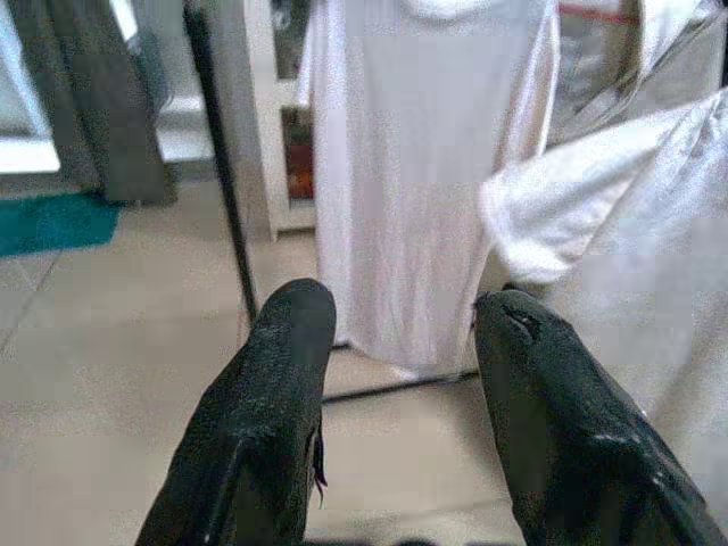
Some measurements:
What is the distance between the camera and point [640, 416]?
6.1 centimetres.
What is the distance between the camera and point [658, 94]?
66.2 centimetres.
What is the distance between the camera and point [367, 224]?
84.5 centimetres.
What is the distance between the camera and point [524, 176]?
39.0 centimetres.
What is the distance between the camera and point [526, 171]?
39.1 centimetres.
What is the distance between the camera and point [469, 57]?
59.4 centimetres.
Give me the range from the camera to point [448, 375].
101.9 centimetres.
